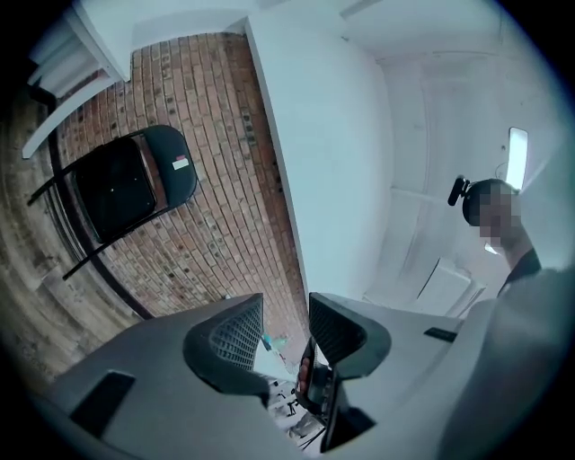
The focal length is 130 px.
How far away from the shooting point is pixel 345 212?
118.5cm

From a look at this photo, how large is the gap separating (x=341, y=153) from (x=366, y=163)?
15.52 inches

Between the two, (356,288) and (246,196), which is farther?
(356,288)

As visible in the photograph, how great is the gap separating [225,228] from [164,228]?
37.0 centimetres

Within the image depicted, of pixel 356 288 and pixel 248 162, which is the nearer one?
pixel 248 162

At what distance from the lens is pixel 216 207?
2.508 feet

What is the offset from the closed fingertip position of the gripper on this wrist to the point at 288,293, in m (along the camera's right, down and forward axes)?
(0.017, 0.648, 1.253)

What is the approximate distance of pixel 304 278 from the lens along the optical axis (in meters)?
1.257

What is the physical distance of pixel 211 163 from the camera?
67.0 centimetres

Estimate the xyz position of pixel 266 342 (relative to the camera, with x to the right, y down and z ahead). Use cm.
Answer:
(-20.8, 119.7, 115.5)

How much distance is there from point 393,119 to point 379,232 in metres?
1.551

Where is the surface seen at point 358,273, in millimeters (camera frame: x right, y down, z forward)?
(1099, 701, 1867)

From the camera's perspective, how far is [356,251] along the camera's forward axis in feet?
5.089

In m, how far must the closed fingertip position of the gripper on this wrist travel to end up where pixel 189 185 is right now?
0.769

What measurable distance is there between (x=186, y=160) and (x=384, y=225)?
2407 mm

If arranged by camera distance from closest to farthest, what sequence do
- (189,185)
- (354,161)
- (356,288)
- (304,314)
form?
(189,185), (354,161), (304,314), (356,288)

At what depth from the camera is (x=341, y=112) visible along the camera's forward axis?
0.811 metres

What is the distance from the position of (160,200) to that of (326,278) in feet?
5.042

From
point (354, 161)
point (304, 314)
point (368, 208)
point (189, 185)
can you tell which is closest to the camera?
point (189, 185)

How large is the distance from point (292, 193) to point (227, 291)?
0.891m

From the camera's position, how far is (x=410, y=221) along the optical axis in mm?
1533

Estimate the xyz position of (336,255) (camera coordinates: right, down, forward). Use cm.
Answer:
(51.3, 28.9, 133.7)

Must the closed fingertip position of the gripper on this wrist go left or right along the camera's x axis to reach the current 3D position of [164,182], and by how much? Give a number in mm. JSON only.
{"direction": "left", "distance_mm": 618}

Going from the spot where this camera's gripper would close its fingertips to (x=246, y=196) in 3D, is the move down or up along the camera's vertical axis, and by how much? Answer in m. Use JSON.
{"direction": "up", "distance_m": 0.253}

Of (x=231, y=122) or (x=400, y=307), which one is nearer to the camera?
(x=231, y=122)

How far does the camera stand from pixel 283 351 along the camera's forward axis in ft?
6.035

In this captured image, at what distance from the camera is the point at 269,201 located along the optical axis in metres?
0.934
